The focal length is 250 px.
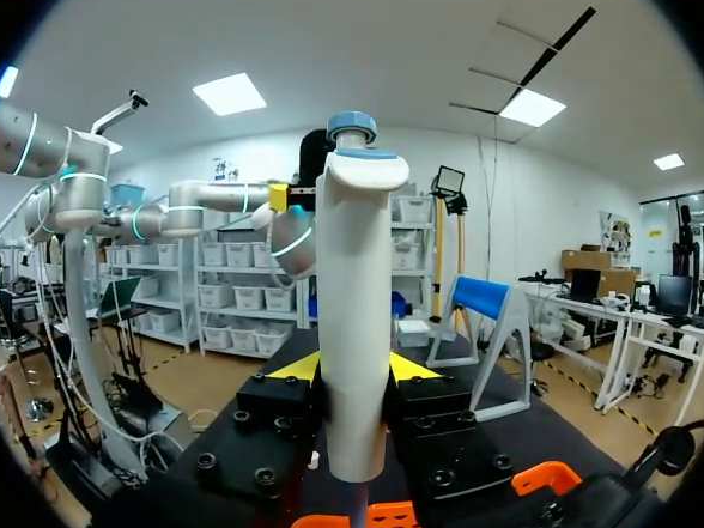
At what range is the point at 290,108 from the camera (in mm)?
2263

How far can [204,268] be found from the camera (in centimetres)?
224.1

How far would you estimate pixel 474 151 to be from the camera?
8.662 feet

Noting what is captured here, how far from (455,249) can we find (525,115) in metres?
1.77

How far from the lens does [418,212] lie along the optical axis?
2177 millimetres

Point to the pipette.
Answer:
(354,343)

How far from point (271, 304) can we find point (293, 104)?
6.706 feet

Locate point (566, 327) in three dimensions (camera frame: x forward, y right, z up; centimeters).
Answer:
(211.8, 254.7, -75.9)

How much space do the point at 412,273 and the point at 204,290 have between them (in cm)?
203.4

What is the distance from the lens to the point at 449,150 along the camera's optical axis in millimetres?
2655

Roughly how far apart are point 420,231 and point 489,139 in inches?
64.85

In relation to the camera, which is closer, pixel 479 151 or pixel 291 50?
pixel 291 50

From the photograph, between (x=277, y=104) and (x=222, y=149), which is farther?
(x=222, y=149)

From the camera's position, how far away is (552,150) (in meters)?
2.47

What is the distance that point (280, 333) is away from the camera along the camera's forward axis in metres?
2.34

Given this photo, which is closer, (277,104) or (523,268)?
(277,104)

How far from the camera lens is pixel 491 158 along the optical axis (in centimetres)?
263.1

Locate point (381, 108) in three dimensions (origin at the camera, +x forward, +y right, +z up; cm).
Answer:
(229.8, 30.4, 164.5)
